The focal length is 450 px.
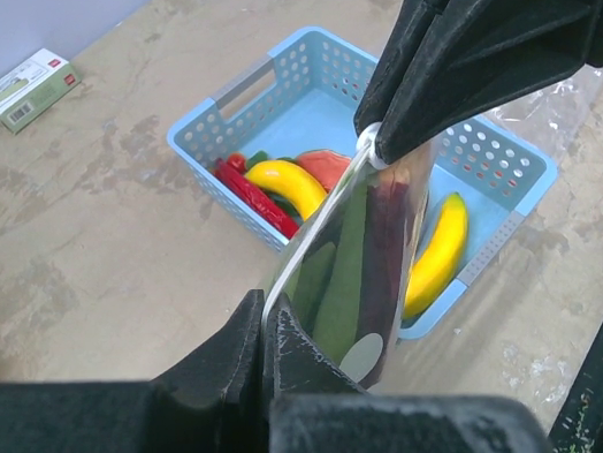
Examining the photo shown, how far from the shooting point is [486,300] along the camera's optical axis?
41.2cm

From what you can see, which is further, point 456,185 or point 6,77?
point 6,77

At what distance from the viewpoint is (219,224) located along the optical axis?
0.469 m

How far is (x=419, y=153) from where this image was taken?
0.183 meters

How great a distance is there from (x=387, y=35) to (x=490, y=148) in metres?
0.258

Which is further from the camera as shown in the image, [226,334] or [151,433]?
[226,334]

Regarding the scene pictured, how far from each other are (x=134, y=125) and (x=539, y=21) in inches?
19.56

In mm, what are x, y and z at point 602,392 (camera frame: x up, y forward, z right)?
(-136, 369, 247)

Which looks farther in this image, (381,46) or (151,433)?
(381,46)

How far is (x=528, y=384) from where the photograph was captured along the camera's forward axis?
0.375m

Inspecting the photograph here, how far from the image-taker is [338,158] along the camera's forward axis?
0.451m

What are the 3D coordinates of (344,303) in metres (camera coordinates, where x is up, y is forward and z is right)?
(-0.030, 0.175, 0.017)

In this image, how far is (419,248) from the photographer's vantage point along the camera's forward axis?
0.433 meters

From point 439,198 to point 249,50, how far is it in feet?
1.065

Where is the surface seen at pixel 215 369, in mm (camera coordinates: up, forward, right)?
(-27, 83, -16)

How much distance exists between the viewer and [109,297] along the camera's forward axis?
436mm

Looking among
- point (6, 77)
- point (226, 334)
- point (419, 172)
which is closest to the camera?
point (226, 334)

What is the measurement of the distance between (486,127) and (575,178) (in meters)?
0.139

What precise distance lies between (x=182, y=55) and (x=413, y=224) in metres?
0.512

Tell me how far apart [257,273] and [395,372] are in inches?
6.16

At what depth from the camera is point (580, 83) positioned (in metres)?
0.523

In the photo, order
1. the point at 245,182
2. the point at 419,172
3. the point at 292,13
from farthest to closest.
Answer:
the point at 292,13 → the point at 245,182 → the point at 419,172

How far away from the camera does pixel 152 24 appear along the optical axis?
0.636 metres
